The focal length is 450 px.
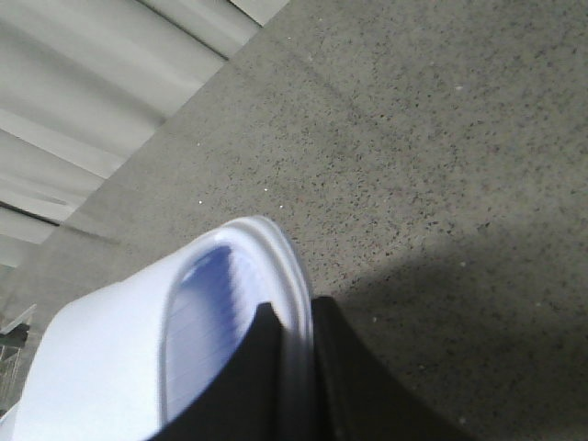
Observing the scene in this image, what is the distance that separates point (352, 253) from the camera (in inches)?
12.75

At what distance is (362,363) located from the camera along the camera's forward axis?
82 millimetres

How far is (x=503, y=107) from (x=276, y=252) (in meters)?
0.221

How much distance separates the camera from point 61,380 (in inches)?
6.36

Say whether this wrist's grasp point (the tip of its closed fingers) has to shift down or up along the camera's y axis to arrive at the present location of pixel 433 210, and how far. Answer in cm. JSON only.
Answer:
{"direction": "up", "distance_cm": 3.2}

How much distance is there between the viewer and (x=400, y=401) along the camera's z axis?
2.75 inches

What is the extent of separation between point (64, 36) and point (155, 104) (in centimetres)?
15.3

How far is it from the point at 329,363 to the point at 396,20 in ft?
1.225

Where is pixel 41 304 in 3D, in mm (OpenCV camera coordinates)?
(-490, 179, 869)

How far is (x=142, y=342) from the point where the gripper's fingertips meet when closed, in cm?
5.8

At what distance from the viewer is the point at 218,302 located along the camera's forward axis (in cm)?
16.1

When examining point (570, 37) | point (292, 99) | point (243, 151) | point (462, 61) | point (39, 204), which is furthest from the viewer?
point (39, 204)

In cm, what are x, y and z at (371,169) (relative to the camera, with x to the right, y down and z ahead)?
(5.7, -3.2, 34.3)

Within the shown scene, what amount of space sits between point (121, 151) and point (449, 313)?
692 millimetres

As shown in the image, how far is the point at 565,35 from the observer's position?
10.52 inches

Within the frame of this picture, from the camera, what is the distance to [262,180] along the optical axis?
1.488ft

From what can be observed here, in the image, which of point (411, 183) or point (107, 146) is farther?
point (107, 146)

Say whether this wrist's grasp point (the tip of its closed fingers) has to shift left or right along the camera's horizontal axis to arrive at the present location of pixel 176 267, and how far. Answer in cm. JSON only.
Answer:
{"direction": "left", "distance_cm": 4.2}

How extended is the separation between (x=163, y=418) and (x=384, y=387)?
0.261 ft

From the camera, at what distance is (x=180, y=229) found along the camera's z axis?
551mm

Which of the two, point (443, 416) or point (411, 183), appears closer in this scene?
point (443, 416)

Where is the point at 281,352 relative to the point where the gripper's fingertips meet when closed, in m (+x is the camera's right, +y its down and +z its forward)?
(-0.004, -0.004, -0.028)

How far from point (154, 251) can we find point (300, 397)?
525mm

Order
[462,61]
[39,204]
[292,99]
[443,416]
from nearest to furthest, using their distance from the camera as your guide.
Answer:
1. [443,416]
2. [462,61]
3. [292,99]
4. [39,204]

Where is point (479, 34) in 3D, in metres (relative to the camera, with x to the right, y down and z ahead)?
(0.127, -0.123, 0.317)

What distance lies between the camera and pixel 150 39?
615 millimetres

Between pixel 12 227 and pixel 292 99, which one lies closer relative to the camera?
pixel 292 99
